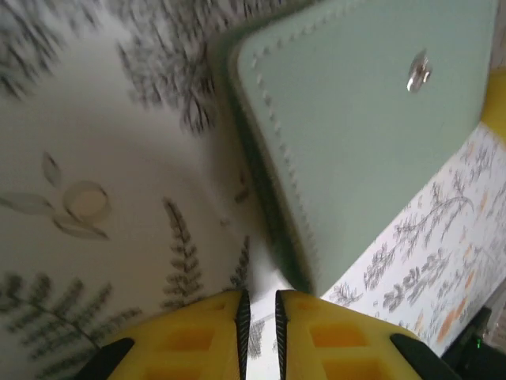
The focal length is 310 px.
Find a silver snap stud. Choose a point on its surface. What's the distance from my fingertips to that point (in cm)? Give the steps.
Where the fingertips would meet: at (261, 303), depth ≈ 9.4 cm
Silver snap stud: at (417, 72), depth ≈ 8.1 cm
Ahead = object depth - fingertip depth = 8.1 - 9.4 = -1.3 cm
Right of the fingertips ≈ 4.1 cm
Down from the fingertips ≈ -6.6 cm
Straight-line distance = sqrt(ahead^2 + right^2 + down^2) = sqrt((-1.3)^2 + 4.1^2 + (-6.6)^2) = 7.9 cm
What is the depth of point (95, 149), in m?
0.056
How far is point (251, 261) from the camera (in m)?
0.092
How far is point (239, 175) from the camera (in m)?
0.079
